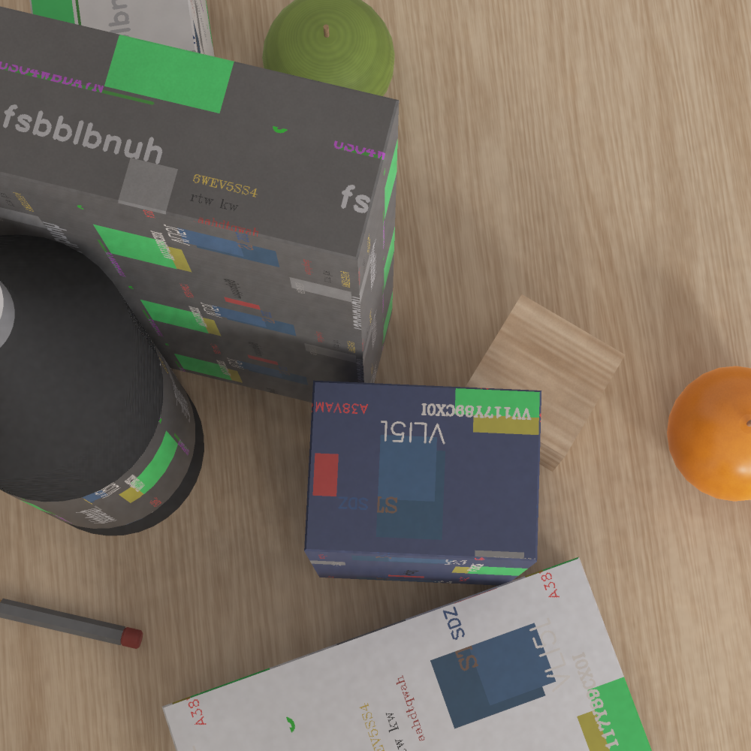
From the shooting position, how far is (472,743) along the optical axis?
0.742 metres

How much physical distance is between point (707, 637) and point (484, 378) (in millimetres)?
170

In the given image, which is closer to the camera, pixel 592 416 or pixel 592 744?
pixel 592 744

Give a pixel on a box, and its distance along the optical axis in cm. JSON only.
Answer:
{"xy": [423, 482], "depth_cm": 64.0}

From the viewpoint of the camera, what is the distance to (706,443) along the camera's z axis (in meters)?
0.755

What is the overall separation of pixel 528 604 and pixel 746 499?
116 millimetres

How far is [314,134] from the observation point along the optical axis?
51.9cm

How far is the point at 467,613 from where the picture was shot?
75.2 cm

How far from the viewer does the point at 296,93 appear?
1.710ft

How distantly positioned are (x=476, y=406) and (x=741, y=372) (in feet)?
0.588

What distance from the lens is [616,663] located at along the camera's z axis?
0.748 meters

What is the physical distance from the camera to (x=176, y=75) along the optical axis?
522mm

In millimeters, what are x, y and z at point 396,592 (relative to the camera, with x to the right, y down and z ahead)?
(10, 106, 796)

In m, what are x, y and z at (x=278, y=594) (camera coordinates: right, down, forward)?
(-0.047, 0.106, 0.796)

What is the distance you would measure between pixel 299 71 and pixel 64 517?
241 mm

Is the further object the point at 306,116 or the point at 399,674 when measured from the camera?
the point at 399,674

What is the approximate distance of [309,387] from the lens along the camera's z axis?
0.771 m

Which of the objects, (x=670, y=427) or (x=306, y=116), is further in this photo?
(x=670, y=427)
